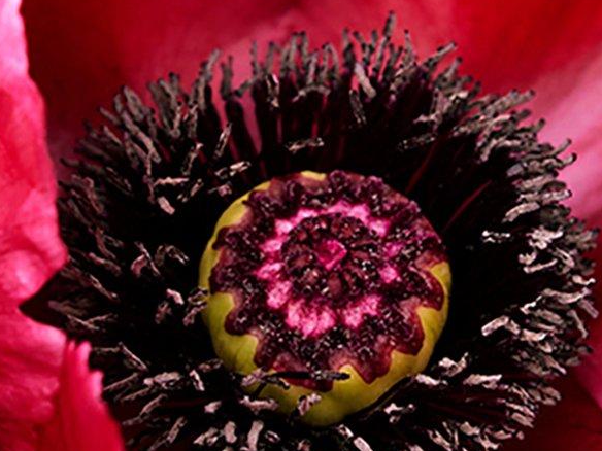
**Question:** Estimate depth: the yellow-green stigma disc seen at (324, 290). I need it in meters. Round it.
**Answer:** I'd estimate 0.25 meters.

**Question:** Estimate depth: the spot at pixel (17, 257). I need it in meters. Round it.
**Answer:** I'd estimate 0.21 meters.

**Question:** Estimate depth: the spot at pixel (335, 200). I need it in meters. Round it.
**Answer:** I'd estimate 0.25 meters.

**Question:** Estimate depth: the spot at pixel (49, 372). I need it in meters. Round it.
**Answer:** I'd estimate 0.21 meters.

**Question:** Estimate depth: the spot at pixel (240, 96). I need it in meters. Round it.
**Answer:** I'd estimate 0.26 meters.

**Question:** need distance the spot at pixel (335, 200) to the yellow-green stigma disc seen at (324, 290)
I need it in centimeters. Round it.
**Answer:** Approximately 1 centimeter.

